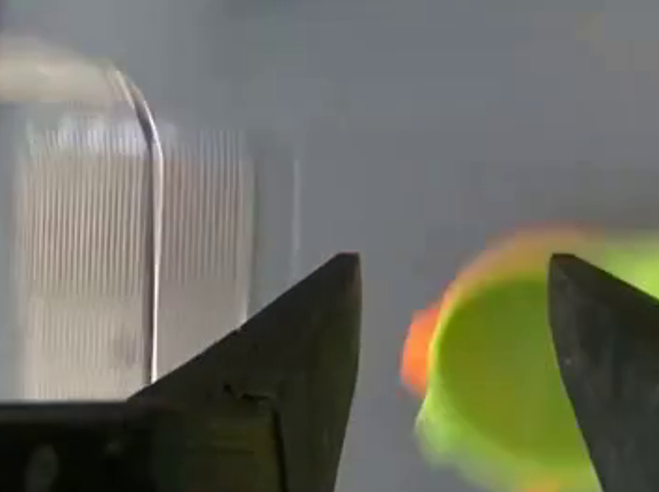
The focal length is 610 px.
Question: For alignment with the small green plastic measuring cup at (x=518, y=381), how should the TCP move sideways and vertically in the tool frame in cm? Leave out the unit. Use signs: + is left and down.
Answer: (-3, 8)

Question: Along the approach direction, how far must the gripper still advance to reach the small green plastic measuring cup at (x=518, y=381) in cm? Leave out the unit.
Answer: 8

